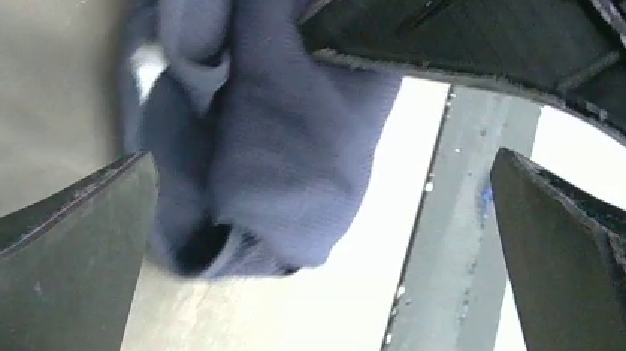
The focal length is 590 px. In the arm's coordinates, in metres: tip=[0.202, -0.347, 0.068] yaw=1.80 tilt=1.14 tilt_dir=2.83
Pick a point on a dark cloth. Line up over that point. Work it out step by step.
Dark cloth: at (260, 135)
Spot straight below the gripper: (230, 158)
Offset right in the picture ≈ 0.008 m
Offset up in the picture ≈ 0.007 m
Picture right, in the arm's axes = (cos(yaw), sin(yaw)) = (cos(1.80), sin(1.80)) = (-0.227, 0.974)
Picture up, in the arm's axes = (-sin(yaw), cos(yaw)) = (-0.974, -0.227)
Move = offset right × picture right + offset up × picture up = 0.008 × (-0.227, 0.974) + 0.007 × (-0.974, -0.227) = (-0.009, 0.006) m
Goal = tip + move = (0.202, -0.347) + (-0.009, 0.006) = (0.193, -0.341) m
Length of the move = √((-0.009)² + 0.006²) = 0.011 m
Lined up to begin with (within 0.02 m)? 0.011 < 0.02, so yes
